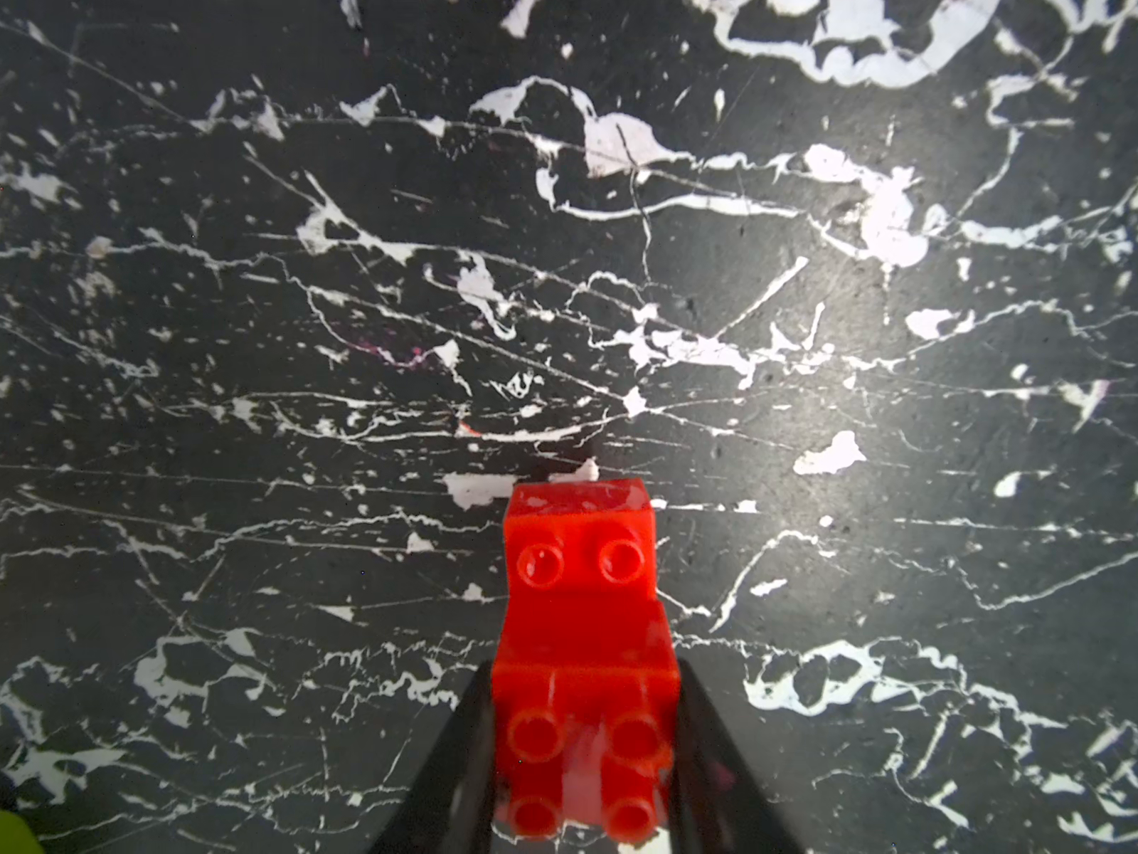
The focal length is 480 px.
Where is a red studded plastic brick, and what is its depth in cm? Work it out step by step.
Pixel: (584, 671)
Endpoints: (495, 660), (676, 660)
Size in pixels = 676 - 495 = 181 px
Physical size ~ 2.9 cm
Distance = focal length * physical size / size in pixels = 480 * 2.9 / 181 = 7.7 cm
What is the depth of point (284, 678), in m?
0.148
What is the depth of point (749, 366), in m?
0.129
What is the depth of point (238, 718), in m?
0.150
